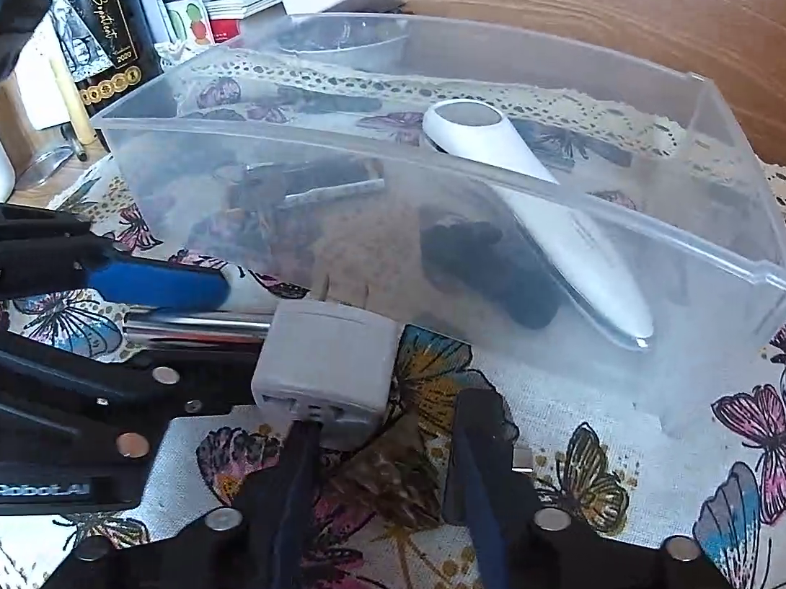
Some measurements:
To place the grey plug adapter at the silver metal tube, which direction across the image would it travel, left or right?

Left.

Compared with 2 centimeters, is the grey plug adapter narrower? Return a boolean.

False

